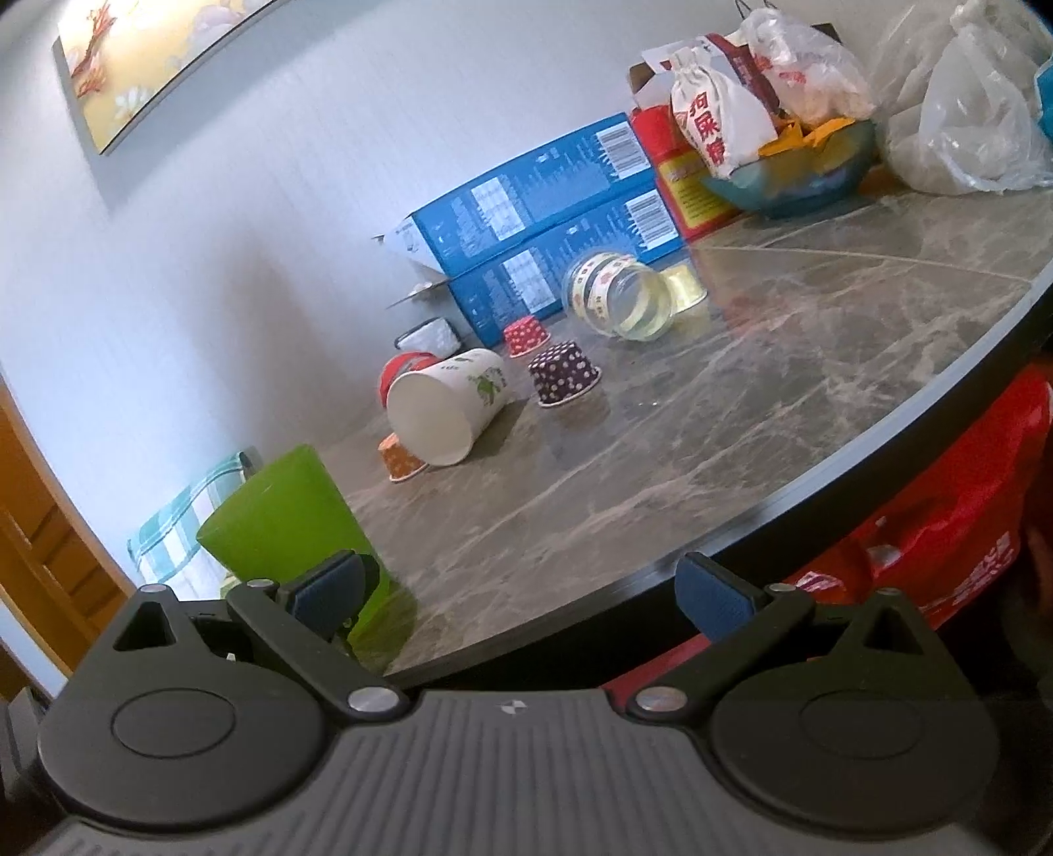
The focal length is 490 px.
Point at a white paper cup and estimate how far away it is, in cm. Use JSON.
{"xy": [448, 412], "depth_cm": 31.9}
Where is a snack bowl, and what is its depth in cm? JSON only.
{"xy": [790, 178], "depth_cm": 39.9}
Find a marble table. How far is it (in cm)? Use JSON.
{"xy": [757, 396], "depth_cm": 20.9}
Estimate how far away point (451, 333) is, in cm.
74.2
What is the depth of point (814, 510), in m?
0.140
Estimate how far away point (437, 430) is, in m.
0.332
